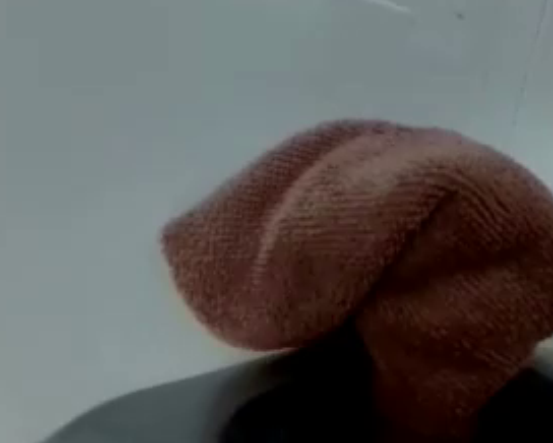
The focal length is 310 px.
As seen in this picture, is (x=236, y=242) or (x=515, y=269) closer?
(x=515, y=269)

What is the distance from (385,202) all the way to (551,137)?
153mm

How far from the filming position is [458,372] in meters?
0.06

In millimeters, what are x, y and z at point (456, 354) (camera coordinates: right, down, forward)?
(38, 33, 61)

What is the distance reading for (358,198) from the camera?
66 mm

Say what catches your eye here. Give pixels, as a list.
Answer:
- cloth (397, 259)

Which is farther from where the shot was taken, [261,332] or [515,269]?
[261,332]

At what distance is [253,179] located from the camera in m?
0.08

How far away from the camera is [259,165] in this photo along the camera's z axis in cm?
7.7

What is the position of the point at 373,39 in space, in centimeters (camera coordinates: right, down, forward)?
(1.9, -4.1, 6.0)

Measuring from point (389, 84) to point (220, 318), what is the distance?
7.3 cm

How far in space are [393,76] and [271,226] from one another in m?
0.05

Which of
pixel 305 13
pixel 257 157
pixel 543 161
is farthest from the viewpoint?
pixel 543 161

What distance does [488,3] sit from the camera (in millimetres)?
62

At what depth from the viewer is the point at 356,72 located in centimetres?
6.3

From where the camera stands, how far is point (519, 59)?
0.265ft

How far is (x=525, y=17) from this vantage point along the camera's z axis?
70mm
